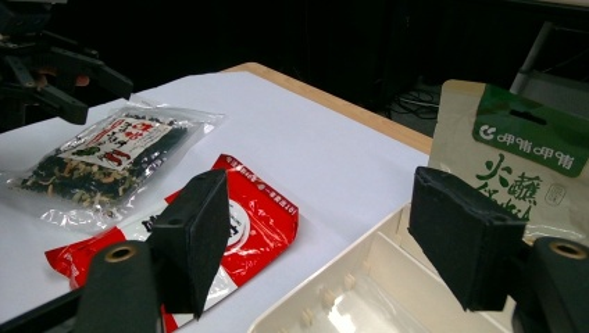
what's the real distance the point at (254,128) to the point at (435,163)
30.1cm
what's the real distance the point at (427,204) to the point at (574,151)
17.3cm
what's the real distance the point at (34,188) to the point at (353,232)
39.0cm
